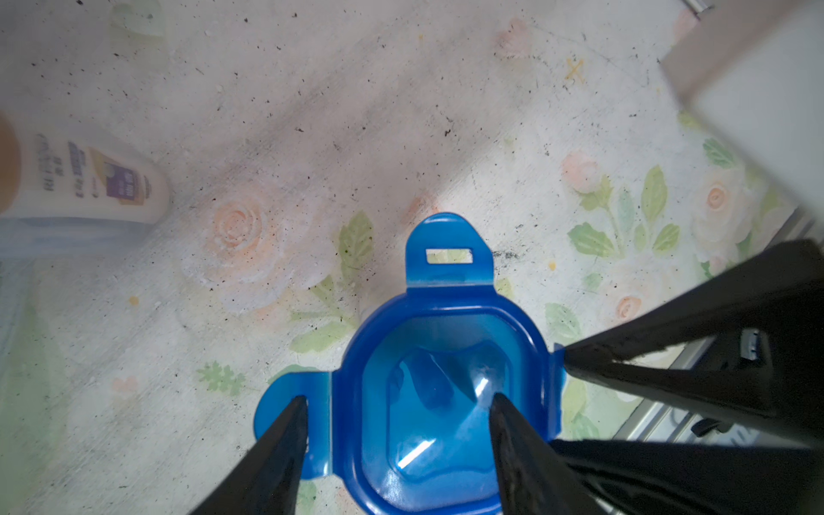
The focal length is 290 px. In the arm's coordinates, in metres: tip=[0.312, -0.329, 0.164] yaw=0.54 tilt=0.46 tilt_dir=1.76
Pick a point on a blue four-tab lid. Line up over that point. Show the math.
Blue four-tab lid: at (445, 392)
Where the gripper would land: (401, 405)
Offset right in the image: about 0.017 m
Offset up in the image: about 0.003 m
Image right, in the arm's axes = (cos(yaw), sin(yaw)) = (cos(0.54), sin(0.54)) = (0.858, 0.514)
Image up, in the arm's axes = (-sin(yaw), cos(yaw)) = (-0.514, 0.858)
Move = offset right * image right + offset up * image up = 0.017 * (0.858, 0.514) + 0.003 * (-0.514, 0.858) = (0.013, 0.011) m
Target = tip + move = (0.312, -0.329) + (0.013, 0.011) = (0.325, -0.318) m
Length of the move = sqrt(0.013^2 + 0.011^2) = 0.017 m
Lined up before the move (within 0.02 m)? 0.017 < 0.02, so yes
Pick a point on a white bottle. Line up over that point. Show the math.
White bottle: at (84, 177)
Where the gripper would land: (401, 405)
Offset right in the image: about -0.148 m
Offset up in the image: about 0.083 m
Image right, in the arm's axes = (cos(yaw), sin(yaw)) = (cos(0.54), sin(0.54)) = (0.858, 0.514)
Image up, in the arm's axes = (-sin(yaw), cos(yaw)) = (-0.514, 0.858)
Move = offset right * image right + offset up * image up = -0.148 * (0.858, 0.514) + 0.083 * (-0.514, 0.858) = (-0.170, -0.005) m
Target = tip + move = (0.312, -0.329) + (-0.170, -0.005) = (0.142, -0.334) m
Length of the move = sqrt((-0.170)^2 + (-0.005)^2) = 0.170 m
Lined up before the move (within 0.02 m)? 0.170 >= 0.02, so no
